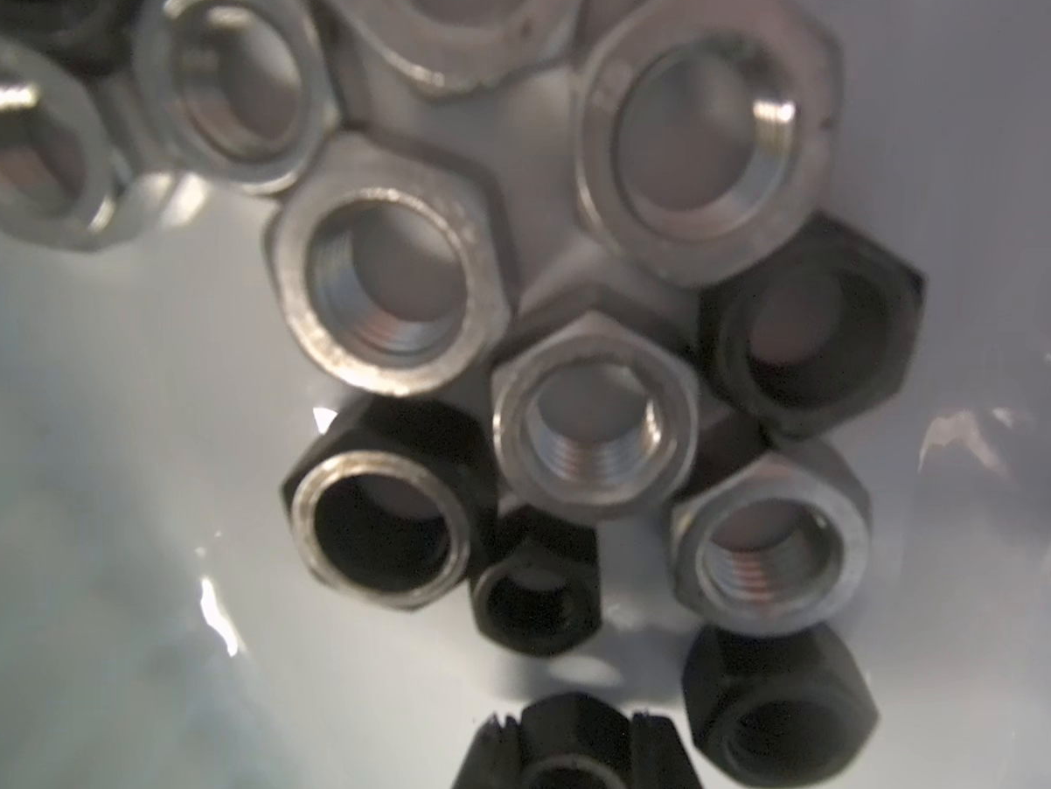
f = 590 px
For a 1.2 centimetres opening, is the grey hex nut near (588, 461) narrow enough? Answer yes or no.
=> No.
